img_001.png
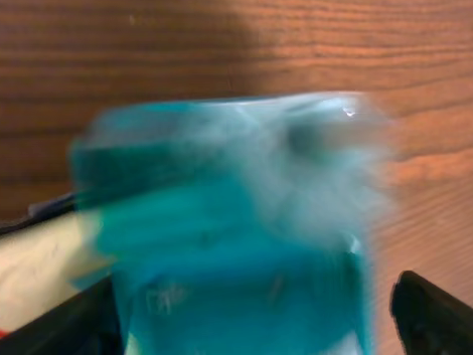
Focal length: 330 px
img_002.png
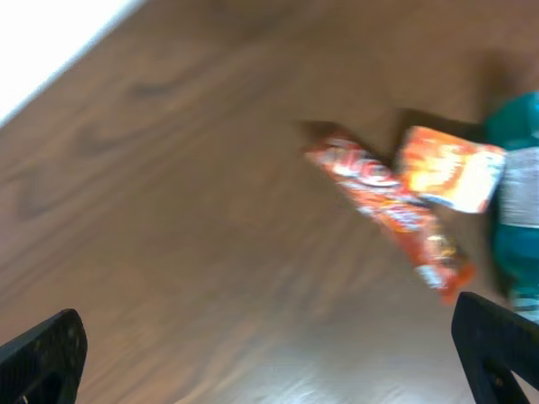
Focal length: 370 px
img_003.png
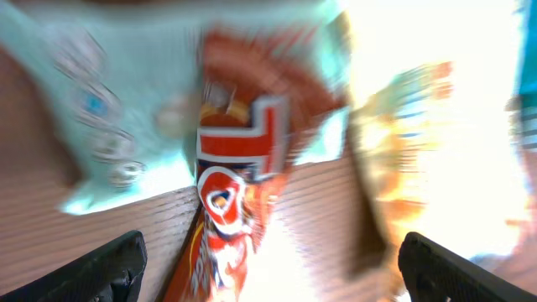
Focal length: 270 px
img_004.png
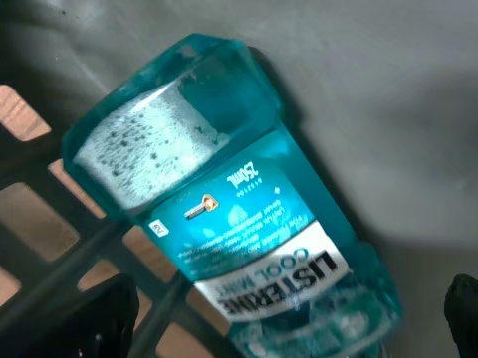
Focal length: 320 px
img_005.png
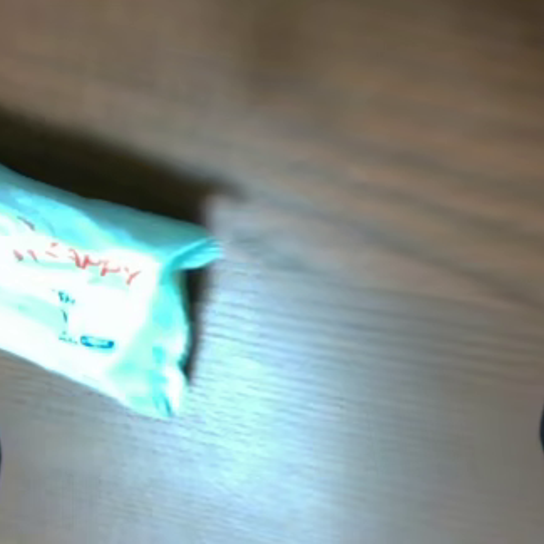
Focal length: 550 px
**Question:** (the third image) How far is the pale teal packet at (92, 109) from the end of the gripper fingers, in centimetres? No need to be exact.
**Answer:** roughly 9 centimetres

